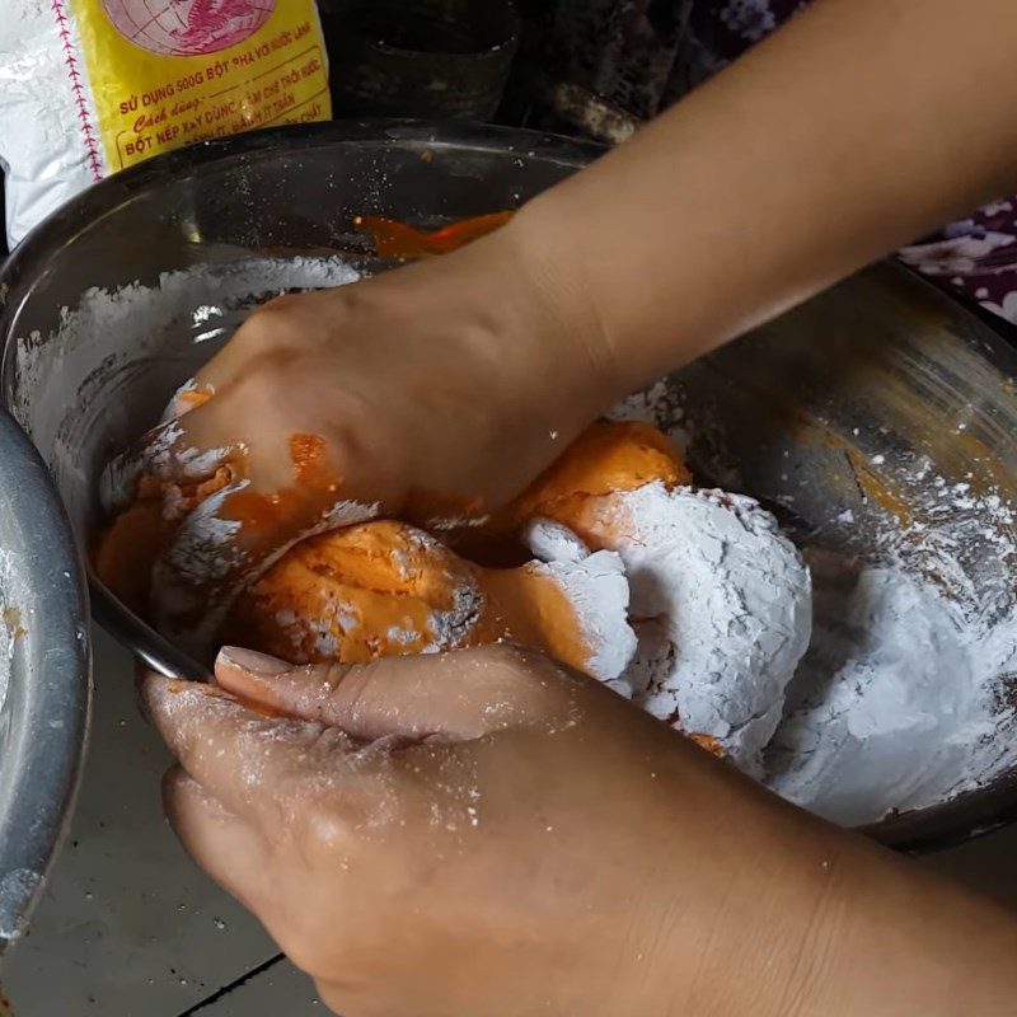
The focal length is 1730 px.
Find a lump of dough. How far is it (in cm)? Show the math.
Pixel: (430, 601)
Edge pixels: (243, 594), (624, 613)
Apparent size = √((624 − 243)² + (613 − 594)²) = 381 px
True size ≈ 12.0 cm
Distance = focal length × true size ÷ apparent size = 1730 × 12.0 ÷ 381 = 54.5 cm
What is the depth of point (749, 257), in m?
0.61
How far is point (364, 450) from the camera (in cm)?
54.0
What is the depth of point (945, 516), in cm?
67.6
